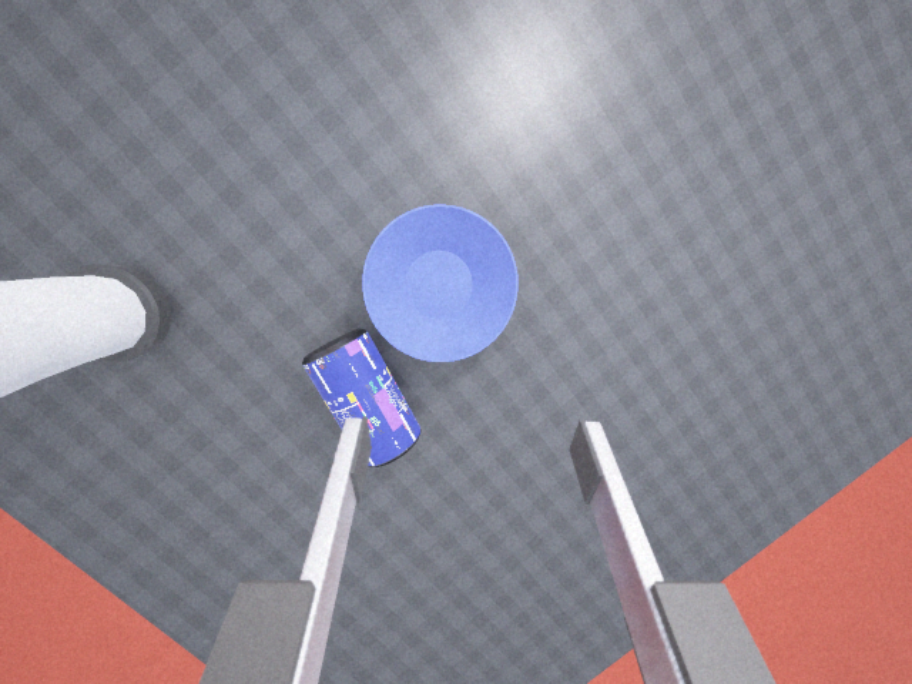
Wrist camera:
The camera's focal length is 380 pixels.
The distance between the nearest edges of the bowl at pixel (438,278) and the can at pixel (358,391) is 0.012 meters.
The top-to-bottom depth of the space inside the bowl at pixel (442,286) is 0.034 meters.
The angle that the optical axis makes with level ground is 77°.
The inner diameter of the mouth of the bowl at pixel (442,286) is 0.140 meters.
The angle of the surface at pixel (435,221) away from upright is 46°.
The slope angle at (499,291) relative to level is 44°.
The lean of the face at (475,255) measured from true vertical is 49°.
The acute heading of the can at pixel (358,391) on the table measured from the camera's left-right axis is 64°.
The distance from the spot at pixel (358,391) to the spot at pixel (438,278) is 0.136 meters.
